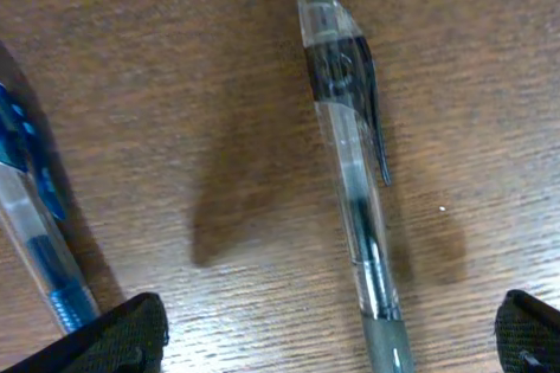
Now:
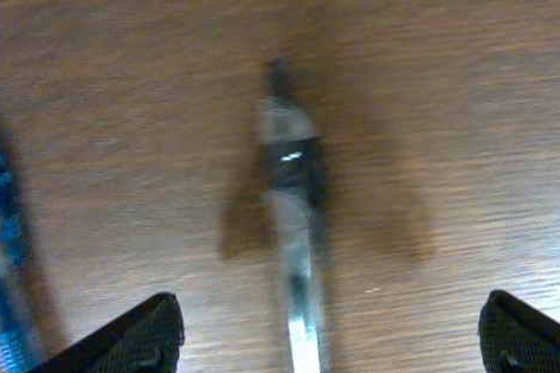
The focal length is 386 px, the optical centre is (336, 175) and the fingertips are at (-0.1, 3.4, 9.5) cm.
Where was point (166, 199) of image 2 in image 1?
[206, 130]
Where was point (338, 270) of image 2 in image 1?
[401, 189]
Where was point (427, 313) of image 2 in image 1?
[503, 229]
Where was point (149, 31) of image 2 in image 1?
out of view
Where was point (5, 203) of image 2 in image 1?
[33, 155]
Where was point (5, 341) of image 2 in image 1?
[57, 300]
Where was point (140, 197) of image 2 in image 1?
[178, 130]
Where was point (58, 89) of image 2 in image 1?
[72, 17]
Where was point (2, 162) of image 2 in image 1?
[22, 112]
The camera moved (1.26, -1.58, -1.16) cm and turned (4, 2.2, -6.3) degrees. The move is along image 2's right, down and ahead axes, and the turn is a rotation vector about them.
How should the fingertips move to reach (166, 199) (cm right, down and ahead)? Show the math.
In image 1: (206, 130)
Lens distortion: small
Without the rotation = (206, 130) rotated by (-4, -2.2, 6.3) degrees = (195, 142)
Parallax in y = 142 − 199 = -57 px
Pixels from centre = 142 − 175 = -33 px
Depth = (focal length × move down − pixels from centre × move ahead) ÷ parallax = (386 × (-1.58) − (-33) × (-1.16)) ÷ (-57) = (-609.88 − 38.28) ÷ (-57) = -648.16 ÷ (-57) = 11.4 cm
Right of the camera = (x − centre x) × depth ÷ focal length = (166 − 336) × 11.4 ÷ 386 = -5.0 cm
Down from the camera = (y − centre y) × depth ÷ focal length = (199 − 175) × 11.4 ÷ 386 = 0.7 cm
Offset = (right, down, depth) − fingertips = (-5.0, 0.7, 11.4) − (-0.1, 3.4, 9.5) = (-4.9, -2.7, 1.9) cm
Between the fingers? no
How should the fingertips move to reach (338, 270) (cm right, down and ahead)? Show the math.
In image 1: (401, 189)
Lens distortion: small
Without the rotation = (401, 189) rotated by (-4, -2.2, 6.3) degrees = (383, 222)
Parallax in y = 222 − 270 = -48 px
Pixels from centre = 222 − 175 = 47 px
Depth = (focal length × move down − pixels from centre × move ahead) ÷ parallax = (386 × (-1.58) − 47 × (-1.16)) ÷ (-48) = (-609.88 − (-54.52)) ÷ (-48) = -555.36 ÷ (-48) = 11.6 cm
Right of the camera = (x − centre x) × depth ÷ focal length = (338 − 336) × 11.6 ÷ 386 = 0.1 cm
Down from the camera = (y − centre y) × depth ÷ focal length = (270 − 175) × 11.6 ÷ 386 = 2.9 cm
Offset = (right, down, depth) − fingertips = (0.1, 2.9, 11.6) − (-0.1, 3.4, 9.5) = (0.2, -0.5, 2.1) cm
Between the fingers? no
